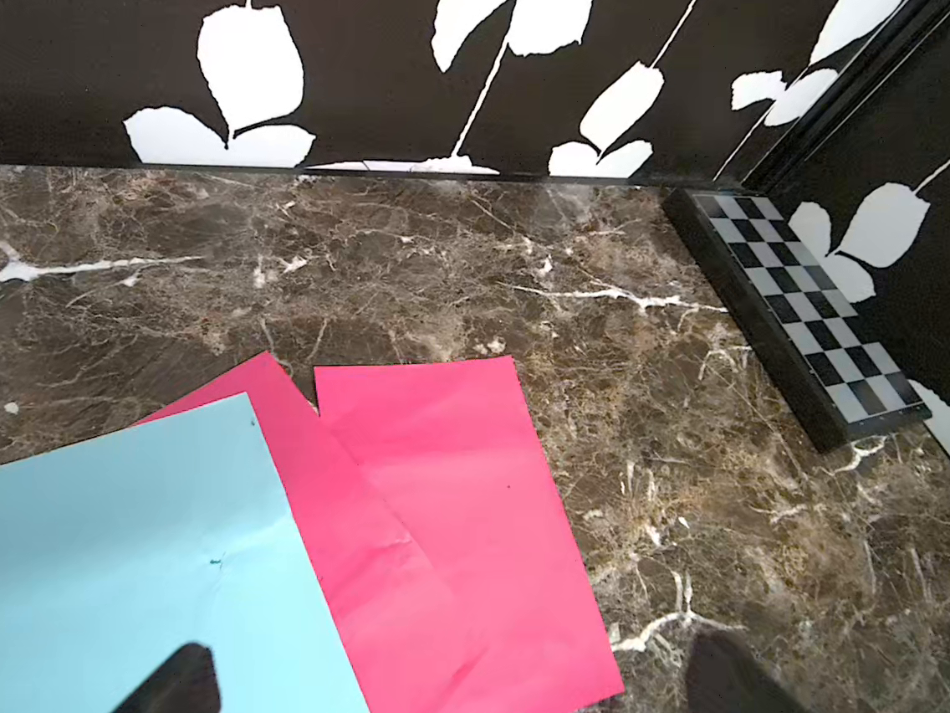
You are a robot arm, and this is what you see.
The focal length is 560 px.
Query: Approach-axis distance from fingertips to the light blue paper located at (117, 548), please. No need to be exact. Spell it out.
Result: Fourteen centimetres
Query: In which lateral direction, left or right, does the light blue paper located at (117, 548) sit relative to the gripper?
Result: Left
